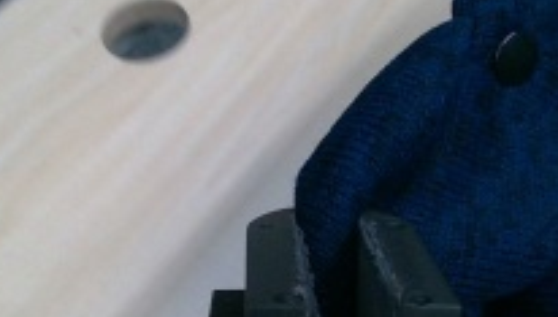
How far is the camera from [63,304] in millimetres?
252

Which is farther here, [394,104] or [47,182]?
[47,182]

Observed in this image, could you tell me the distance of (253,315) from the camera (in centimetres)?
7.6

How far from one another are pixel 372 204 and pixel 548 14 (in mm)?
82

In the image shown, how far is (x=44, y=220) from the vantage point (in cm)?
27.6

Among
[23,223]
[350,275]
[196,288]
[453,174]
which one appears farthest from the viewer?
[23,223]

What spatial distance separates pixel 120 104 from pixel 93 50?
0.04m

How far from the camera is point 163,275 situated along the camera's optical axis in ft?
0.84

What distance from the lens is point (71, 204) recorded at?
0.28 m

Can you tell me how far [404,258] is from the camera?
8.5 cm

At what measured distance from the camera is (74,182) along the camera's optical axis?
28.7 cm

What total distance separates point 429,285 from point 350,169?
0.096 ft

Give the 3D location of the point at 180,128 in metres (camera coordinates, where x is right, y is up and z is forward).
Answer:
(-0.050, 0.015, 0.303)

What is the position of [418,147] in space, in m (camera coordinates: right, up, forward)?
(0.027, 0.002, 0.115)

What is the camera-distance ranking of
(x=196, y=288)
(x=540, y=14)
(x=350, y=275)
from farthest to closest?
(x=196, y=288) → (x=540, y=14) → (x=350, y=275)

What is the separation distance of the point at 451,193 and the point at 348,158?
2.7cm

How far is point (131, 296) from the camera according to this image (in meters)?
0.25

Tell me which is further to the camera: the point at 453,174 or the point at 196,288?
the point at 196,288

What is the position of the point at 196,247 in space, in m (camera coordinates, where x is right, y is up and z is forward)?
(-0.037, -0.041, 0.264)

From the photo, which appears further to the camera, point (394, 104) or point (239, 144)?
point (239, 144)

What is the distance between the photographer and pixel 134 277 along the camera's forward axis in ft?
0.84

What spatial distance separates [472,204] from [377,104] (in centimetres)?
2.8
